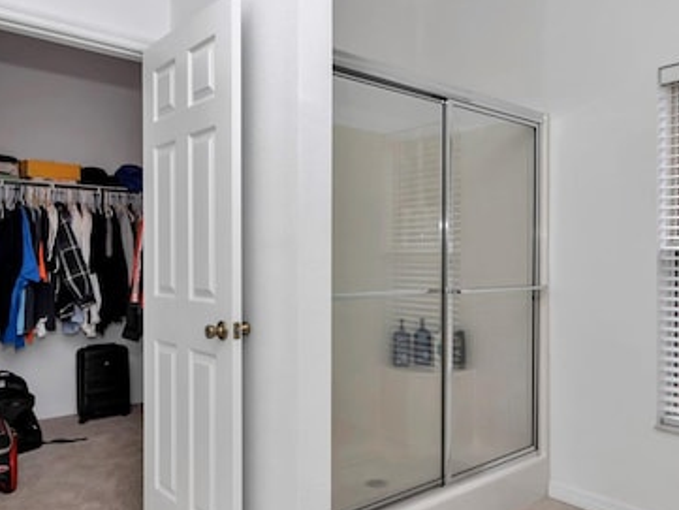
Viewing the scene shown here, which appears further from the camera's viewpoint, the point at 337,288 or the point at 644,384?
the point at 644,384

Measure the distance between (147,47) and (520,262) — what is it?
2.01 m

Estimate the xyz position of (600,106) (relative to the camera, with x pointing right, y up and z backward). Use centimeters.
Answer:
(124, 71, -288)

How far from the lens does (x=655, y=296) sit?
2688 millimetres

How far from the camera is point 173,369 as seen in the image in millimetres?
2257

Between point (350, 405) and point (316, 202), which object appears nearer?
point (316, 202)

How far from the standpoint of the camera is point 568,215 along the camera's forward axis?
9.85 feet

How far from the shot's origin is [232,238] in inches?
74.9

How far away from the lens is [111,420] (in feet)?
13.9

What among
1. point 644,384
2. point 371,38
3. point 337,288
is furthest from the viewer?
point 371,38

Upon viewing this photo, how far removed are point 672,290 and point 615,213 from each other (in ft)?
1.39

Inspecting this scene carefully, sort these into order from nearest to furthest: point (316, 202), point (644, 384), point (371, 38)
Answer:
point (316, 202), point (644, 384), point (371, 38)

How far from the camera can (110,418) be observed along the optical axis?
429 cm

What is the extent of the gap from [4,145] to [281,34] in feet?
10.2

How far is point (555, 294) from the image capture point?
3.06 metres

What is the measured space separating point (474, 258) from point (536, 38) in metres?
1.27

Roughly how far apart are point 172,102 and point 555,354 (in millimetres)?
2200

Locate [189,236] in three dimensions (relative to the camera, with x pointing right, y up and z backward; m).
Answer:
(-0.55, 0.07, -2.15)

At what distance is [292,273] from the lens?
1.86 metres

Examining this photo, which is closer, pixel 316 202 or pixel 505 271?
pixel 316 202

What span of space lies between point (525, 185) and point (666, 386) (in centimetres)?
113

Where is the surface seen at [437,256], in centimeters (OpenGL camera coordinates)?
(42, -1, -259)

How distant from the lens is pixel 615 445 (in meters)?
2.81
